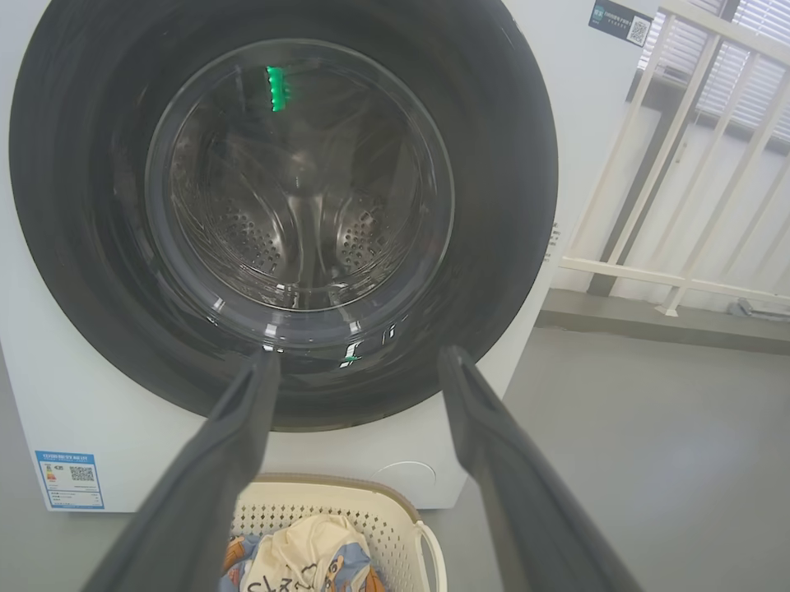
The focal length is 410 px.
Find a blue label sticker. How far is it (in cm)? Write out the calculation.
Location: (68, 474)
Endpoints: (42, 480), (98, 480)
Size in pixels = 98 - 42 = 56 px
Actual size ≈ 7.0 cm
Depth = focal length * actual size / size in pixels = 410 * 7.0 / 56 = 51.2 cm
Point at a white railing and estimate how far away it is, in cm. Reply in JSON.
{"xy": [752, 286], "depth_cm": 168.6}
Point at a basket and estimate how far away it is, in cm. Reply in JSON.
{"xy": [281, 498], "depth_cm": 52.5}
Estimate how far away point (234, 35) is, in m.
0.315
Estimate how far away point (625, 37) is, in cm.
36.9
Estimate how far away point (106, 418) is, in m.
0.469
